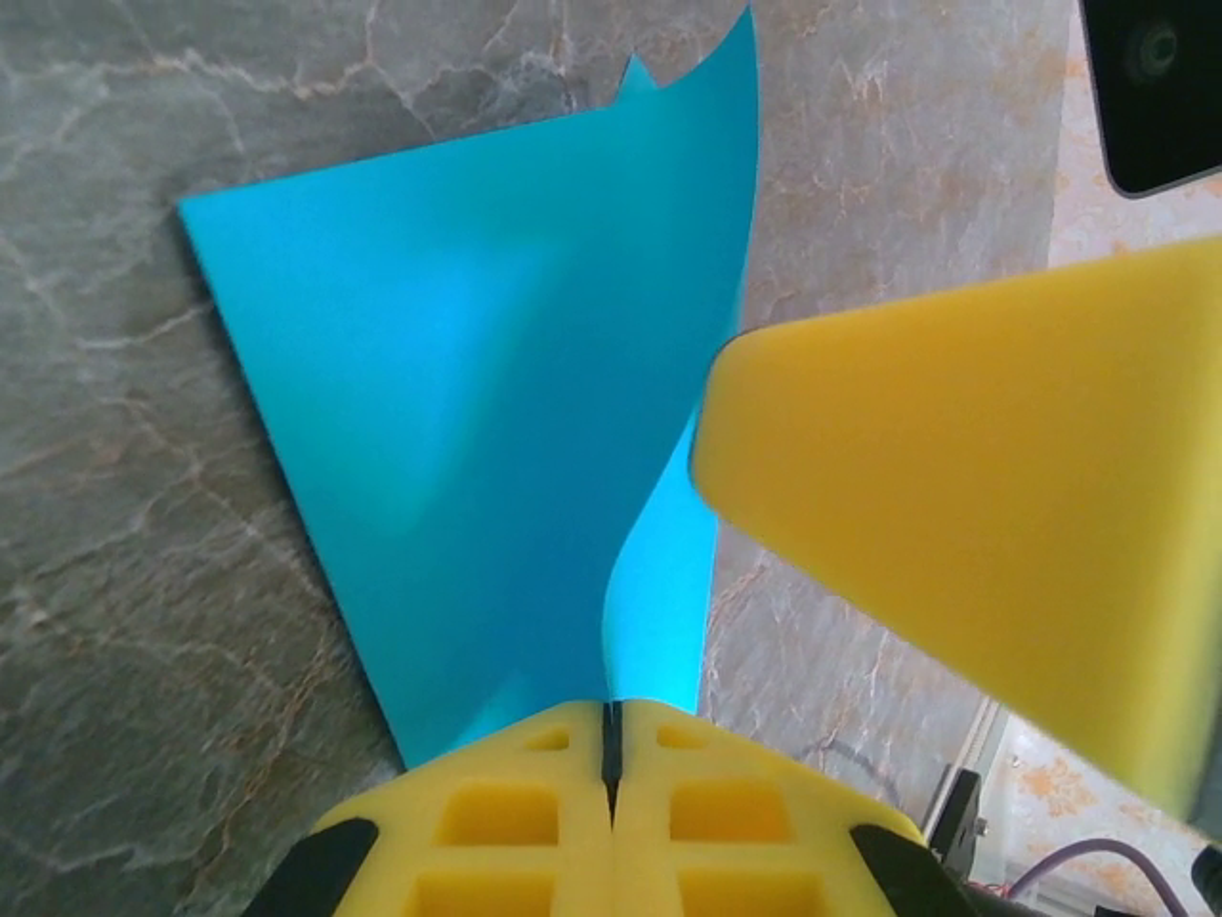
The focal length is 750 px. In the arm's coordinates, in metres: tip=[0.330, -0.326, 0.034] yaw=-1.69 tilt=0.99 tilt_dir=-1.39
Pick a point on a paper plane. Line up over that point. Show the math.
Paper plane: pixel (478, 421)
Where the gripper would land: (515, 701)
Error right in the image ~ -0.004 m
Error up in the image ~ 0.039 m
Image right, in the arm's axes = (cos(yaw), sin(yaw)) = (cos(-1.69), sin(-1.69)) = (-0.119, -0.993)
Image up, in the arm's axes = (-sin(yaw), cos(yaw)) = (0.993, -0.119)
Move = error right * image right + error up * image up = -0.004 * (-0.119, -0.993) + 0.039 * (0.993, -0.119) = (0.039, -0.001) m
Target = tip + move = (0.330, -0.326) + (0.039, -0.001) = (0.369, -0.327) m
Distance to move = sqrt(0.039**2 + (-0.001)**2) = 0.039 m
Lined up before moving (within 0.02 m)? 0.039 >= 0.02, so no
